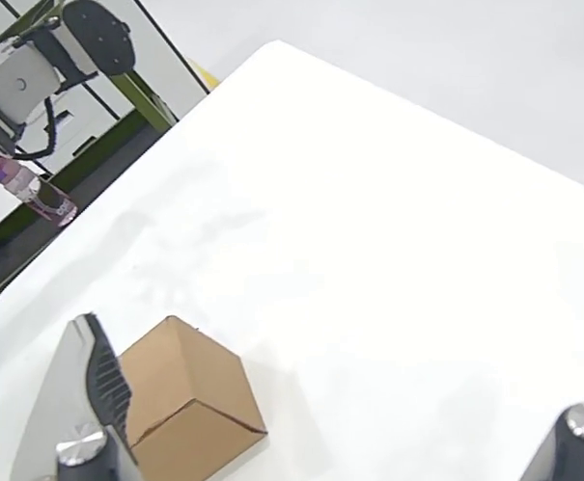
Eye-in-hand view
camera-to-point (406, 302) distance: 331 mm.
depth of point (250, 328): 410 mm.
closest between point (187, 5) and point (121, 106): Point (121, 106).
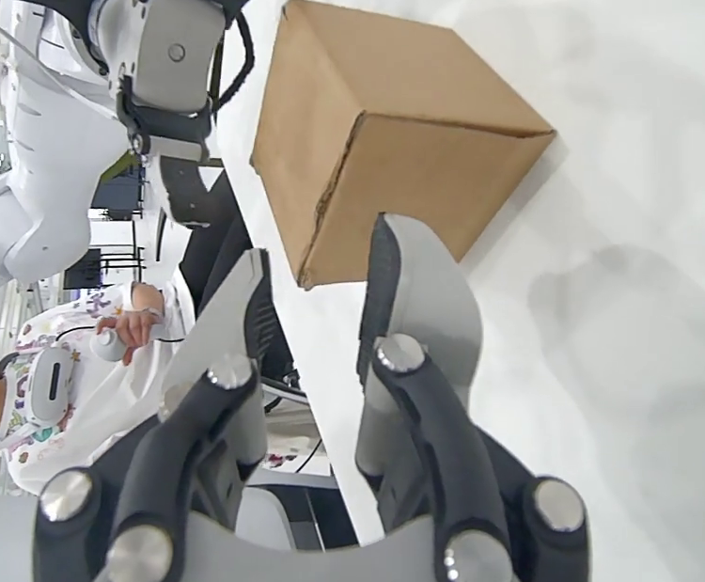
camera-to-point (512, 218) distance: 180 mm.
depth of point (198, 197): 204 mm.
closest between point (277, 67) and point (417, 491): Point (417, 491).
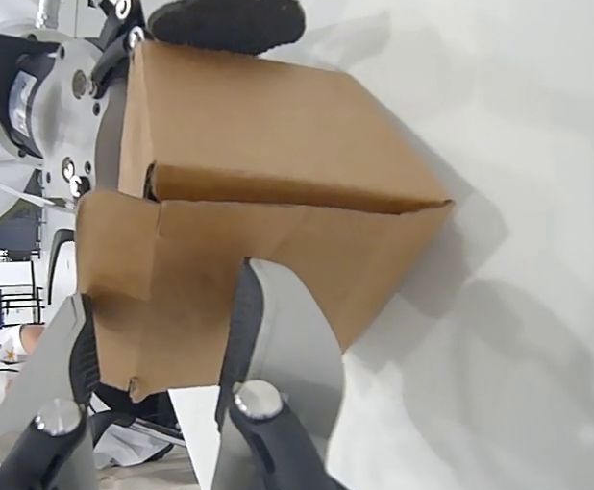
camera-to-point (244, 266) distance: 113 mm.
depth of point (320, 41): 203 mm.
closest between point (186, 350) and point (246, 398): Point (246, 398).
